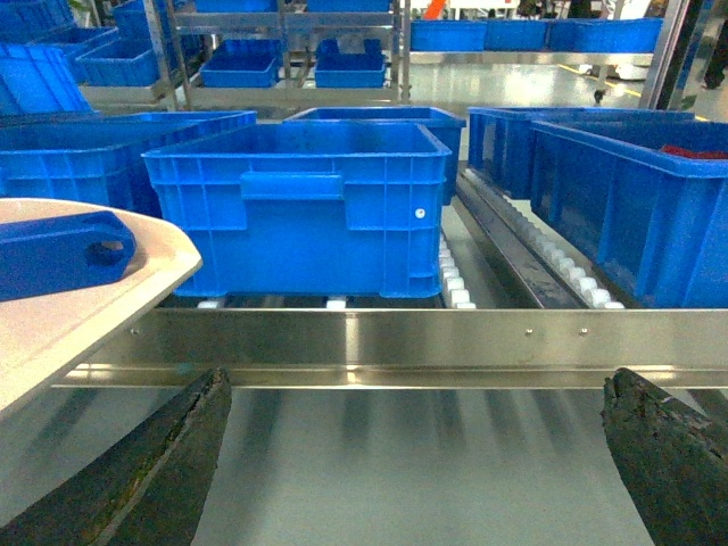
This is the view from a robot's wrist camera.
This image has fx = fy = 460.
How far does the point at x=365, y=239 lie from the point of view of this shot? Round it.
49 centimetres
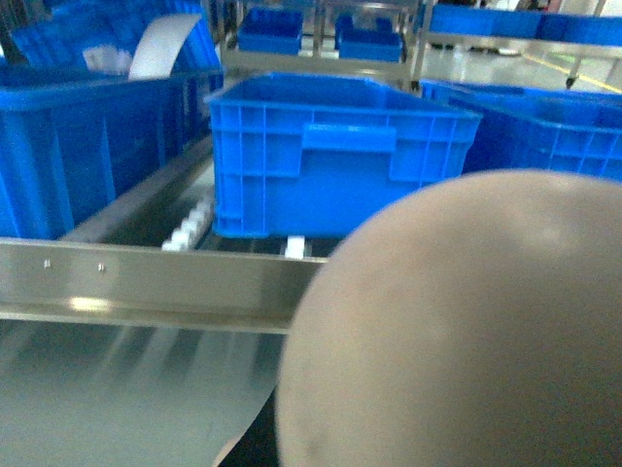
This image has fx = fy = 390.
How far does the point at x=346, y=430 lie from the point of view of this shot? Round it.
7 centimetres
